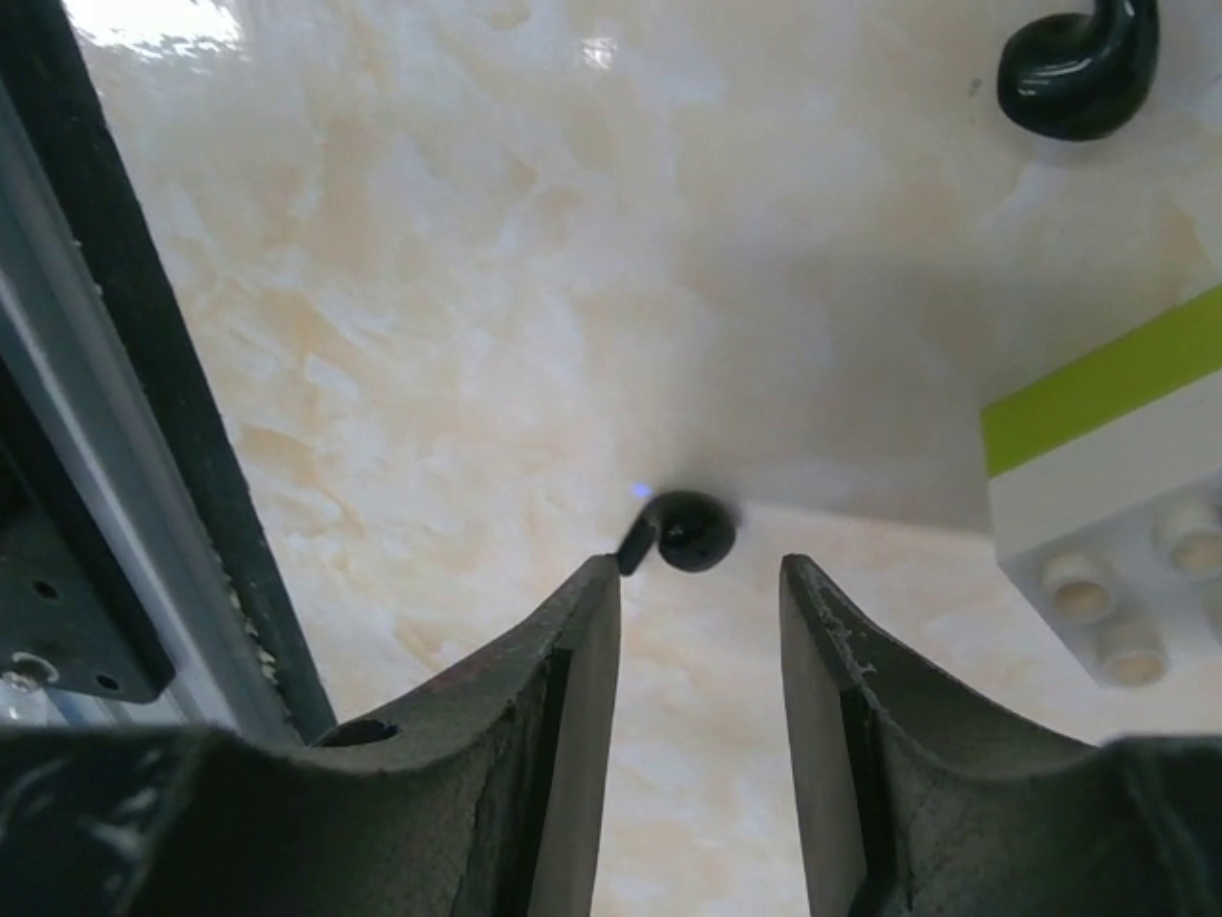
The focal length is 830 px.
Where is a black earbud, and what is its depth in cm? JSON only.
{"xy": [1075, 58], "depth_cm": 10.0}
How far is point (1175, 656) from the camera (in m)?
0.12
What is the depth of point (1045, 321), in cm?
13.2
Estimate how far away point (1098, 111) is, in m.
0.10
